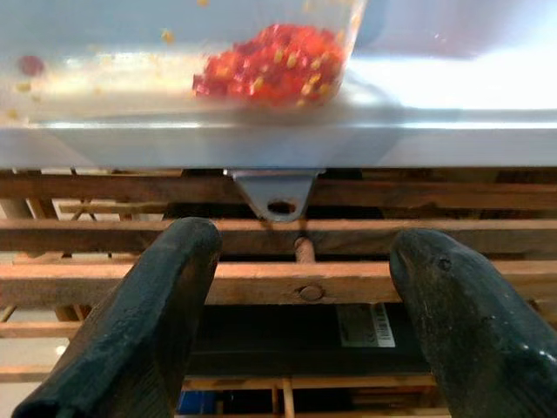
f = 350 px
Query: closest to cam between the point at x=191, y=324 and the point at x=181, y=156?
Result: It looks like the point at x=191, y=324 is nearer.
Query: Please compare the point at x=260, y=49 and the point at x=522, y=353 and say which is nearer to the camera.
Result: I'd say the point at x=522, y=353.
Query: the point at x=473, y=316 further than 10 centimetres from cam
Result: No.
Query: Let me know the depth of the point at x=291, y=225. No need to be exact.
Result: Roughly 16 centimetres.
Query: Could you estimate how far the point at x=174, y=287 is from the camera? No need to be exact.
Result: Roughly 7 centimetres.
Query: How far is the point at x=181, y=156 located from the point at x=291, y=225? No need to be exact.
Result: Somewhere around 6 centimetres.
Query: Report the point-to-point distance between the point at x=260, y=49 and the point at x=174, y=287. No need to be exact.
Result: Best guess: 10 centimetres.
